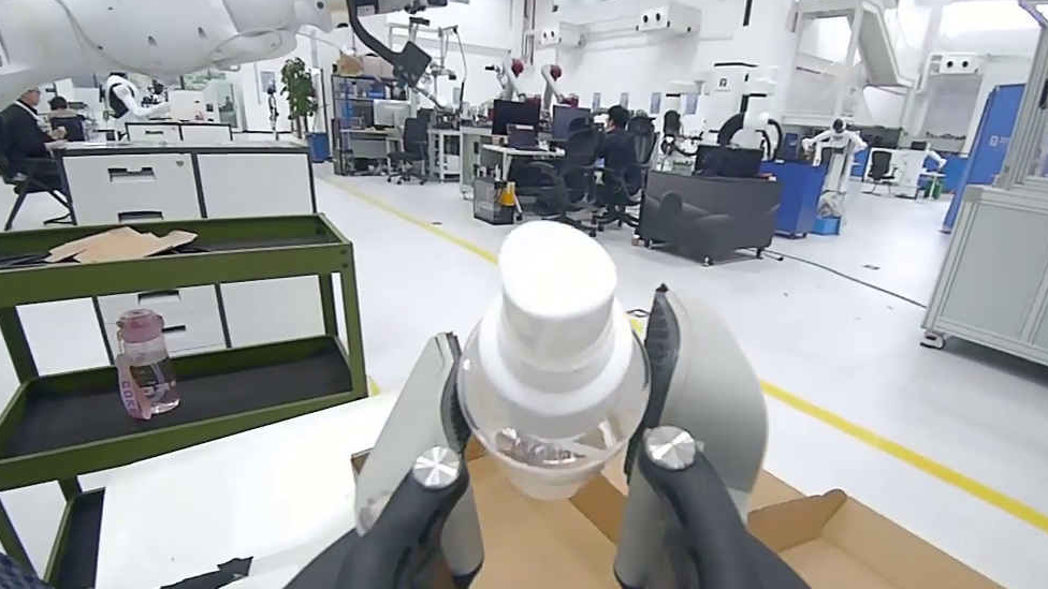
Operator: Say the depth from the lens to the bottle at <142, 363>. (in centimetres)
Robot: Close to 100.2 centimeters.
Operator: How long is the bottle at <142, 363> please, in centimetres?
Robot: I'd say 21.4 centimeters.
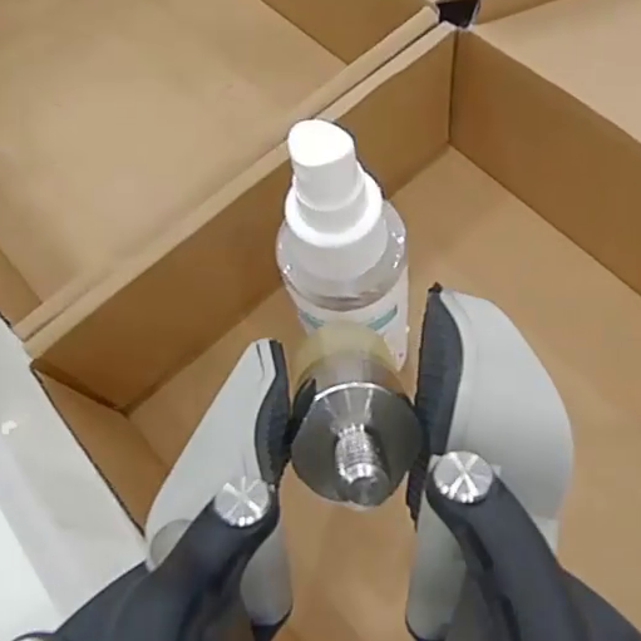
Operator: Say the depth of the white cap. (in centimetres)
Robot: Close to 14.7 centimeters.
